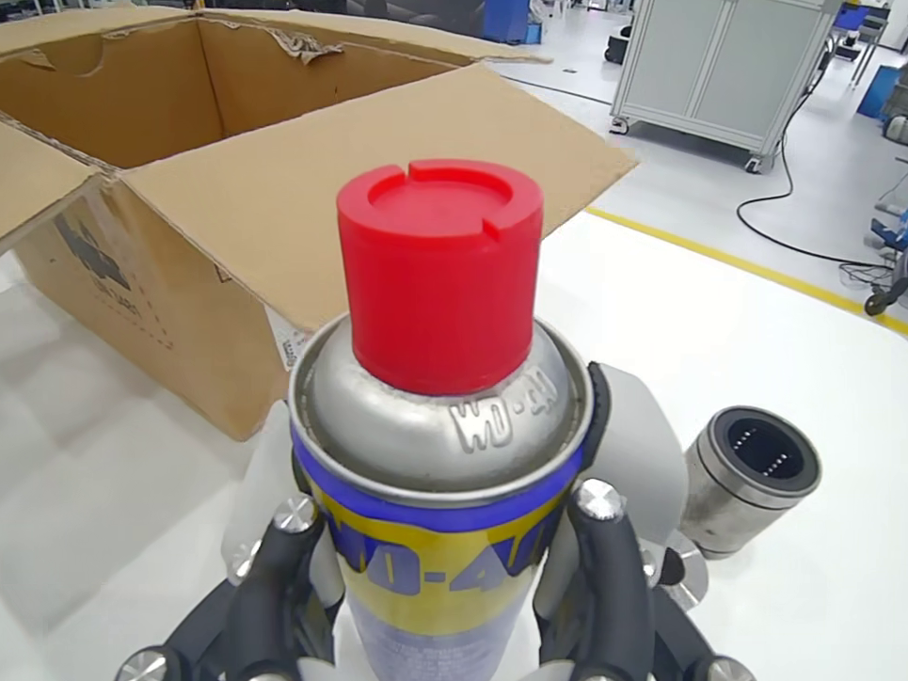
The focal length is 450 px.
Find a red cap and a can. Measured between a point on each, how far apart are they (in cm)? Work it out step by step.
Red cap: at (438, 275), depth ≈ 6.4 cm
Can: at (442, 487), depth ≈ 7.7 cm
Offset across the image ≈ 3.3 cm
Depth offset = 7.7 − 6.4 = 1.3 cm
Total distance = √(offset across the image² + depth offset²) = √(3.3² + 1.3²) = 3.5 cm
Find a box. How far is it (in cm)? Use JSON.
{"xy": [336, 157], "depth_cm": 18.2}
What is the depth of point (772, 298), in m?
0.398
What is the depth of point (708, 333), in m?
0.361
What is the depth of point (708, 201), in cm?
207.4
